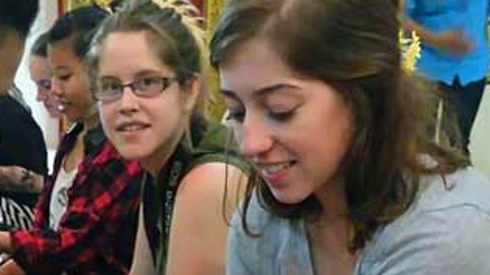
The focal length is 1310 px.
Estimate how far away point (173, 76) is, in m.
2.005
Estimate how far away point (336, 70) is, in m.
1.367
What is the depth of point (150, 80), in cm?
200.2
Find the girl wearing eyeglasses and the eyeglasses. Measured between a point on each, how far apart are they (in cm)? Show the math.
Girl wearing eyeglasses: at (165, 240), depth ≈ 198.1 cm
Eyeglasses: at (137, 86), depth ≈ 200.1 cm
Gap across the image ≈ 23.8 cm
Depth gap = 200.1 − 198.1 = 2.0 cm
Distance = √(gap across the image² + depth gap²) = √(23.8² + 2.0²) = 23.9 cm
